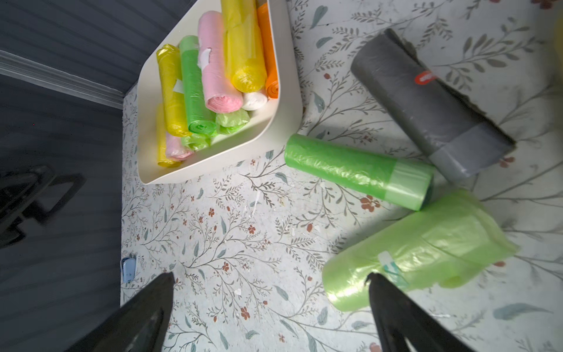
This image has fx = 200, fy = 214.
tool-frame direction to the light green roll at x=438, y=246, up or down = down
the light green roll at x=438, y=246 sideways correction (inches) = right: 5
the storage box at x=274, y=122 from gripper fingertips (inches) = 6
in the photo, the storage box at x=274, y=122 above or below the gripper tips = above
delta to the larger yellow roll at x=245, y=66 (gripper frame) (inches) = left: 1, up: 3, forward: 8
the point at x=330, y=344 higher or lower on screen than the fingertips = lower
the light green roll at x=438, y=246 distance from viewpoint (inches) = 6
